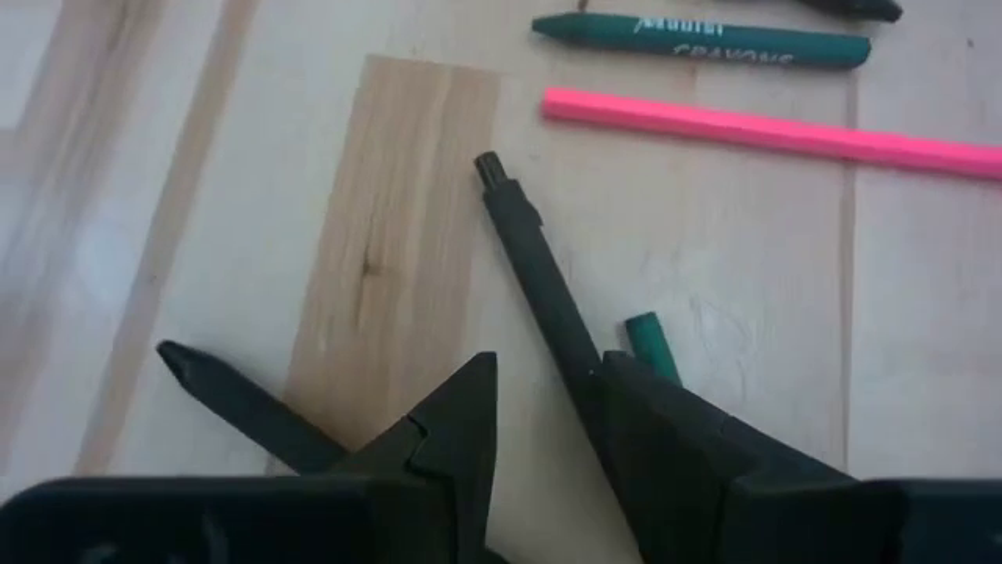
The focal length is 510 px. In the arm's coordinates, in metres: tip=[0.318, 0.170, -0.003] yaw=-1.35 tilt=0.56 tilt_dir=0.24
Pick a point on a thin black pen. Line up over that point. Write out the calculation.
Thin black pen: at (539, 306)
Spot straight below the gripper: (546, 374)
Offset right in the image ≈ -0.001 m
Offset up in the image ≈ 0.017 m
Image right, in the arm's axes = (cos(yaw), sin(yaw)) = (cos(-1.35), sin(-1.35)) = (0.219, -0.976)
Image up, in the arm's axes = (-sin(yaw), cos(yaw)) = (0.976, 0.219)
Move = offset right × image right + offset up × image up = -0.001 × (0.219, -0.976) + 0.017 × (0.976, 0.219) = (0.016, 0.005) m
Goal = tip + move = (0.318, 0.170) + (0.016, 0.005) = (0.334, 0.175) m
Length of the move = √(0.016² + 0.005²) = 0.017 m
Lined up before moving (within 0.02 m)? 0.017 < 0.02, so yes
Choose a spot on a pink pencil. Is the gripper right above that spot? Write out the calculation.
Pink pencil: at (777, 132)
Spot straight below the gripper: (546, 374)
Offset right in the image ≈ 0.059 m
Offset up in the image ≈ 0.062 m
Image right, in the arm's axes = (cos(yaw), sin(yaw)) = (cos(-1.35), sin(-1.35)) = (0.219, -0.976)
Image up, in the arm's axes = (-sin(yaw), cos(yaw)) = (0.976, 0.219)
Move = offset right × image right + offset up × image up = 0.059 × (0.219, -0.976) + 0.062 × (0.976, 0.219) = (0.073, -0.044) m
Goal = tip + move = (0.318, 0.170) + (0.073, -0.044) = (0.391, 0.126) m
Length of the move = √(0.073² + (-0.044)²) = 0.085 m
Lined up (within 0.02 m)? 0.085 ≥ 0.02, so no
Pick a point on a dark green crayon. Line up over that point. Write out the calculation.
Dark green crayon: at (700, 41)
Spot straight below the gripper: (546, 374)
Offset right in the image ≈ 0.041 m
Offset up in the image ≈ 0.087 m
Image right, in the arm's axes = (cos(yaw), sin(yaw)) = (cos(-1.35), sin(-1.35)) = (0.219, -0.976)
Image up, in the arm's axes = (-sin(yaw), cos(yaw)) = (0.976, 0.219)
Move = offset right × image right + offset up × image up = 0.041 × (0.219, -0.976) + 0.087 × (0.976, 0.219) = (0.094, -0.021) m
Goal = tip + move = (0.318, 0.170) + (0.094, -0.021) = (0.412, 0.149) m
Length of the move = √(0.094² + (-0.021)²) = 0.096 m
Lined up before moving (within 0.02 m)? 0.096 ≥ 0.02, so no
